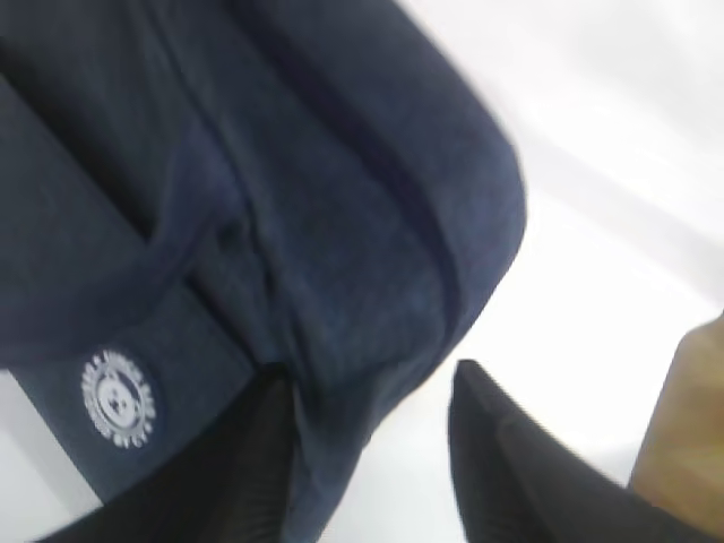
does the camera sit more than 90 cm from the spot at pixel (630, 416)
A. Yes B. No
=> B
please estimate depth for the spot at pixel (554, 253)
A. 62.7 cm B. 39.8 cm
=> B
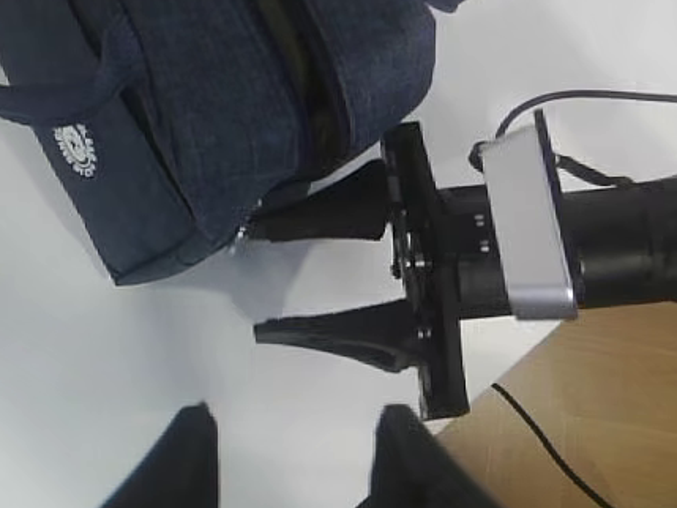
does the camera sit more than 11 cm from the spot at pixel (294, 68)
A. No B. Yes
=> B
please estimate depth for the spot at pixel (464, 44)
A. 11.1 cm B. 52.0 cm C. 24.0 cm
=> B
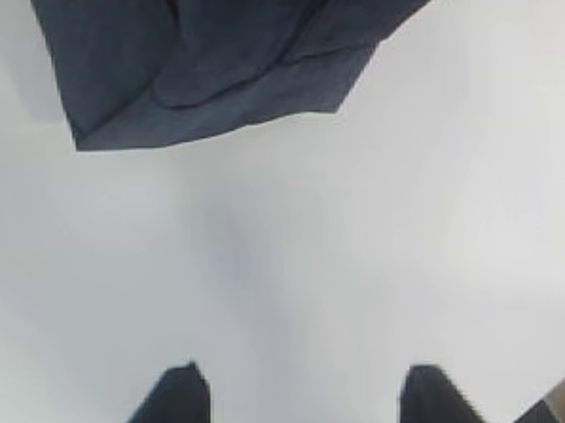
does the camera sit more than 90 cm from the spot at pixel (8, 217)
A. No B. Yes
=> A
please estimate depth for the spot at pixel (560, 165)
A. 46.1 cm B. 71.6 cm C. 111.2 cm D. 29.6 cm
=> A
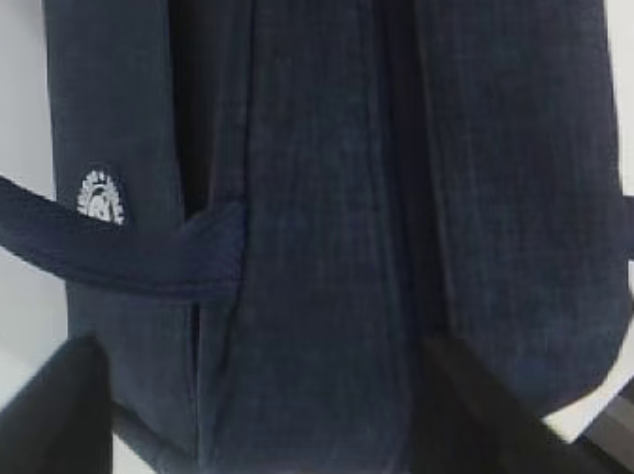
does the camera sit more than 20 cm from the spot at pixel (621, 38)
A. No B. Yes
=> B
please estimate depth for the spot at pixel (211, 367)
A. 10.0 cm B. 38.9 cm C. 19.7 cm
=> C
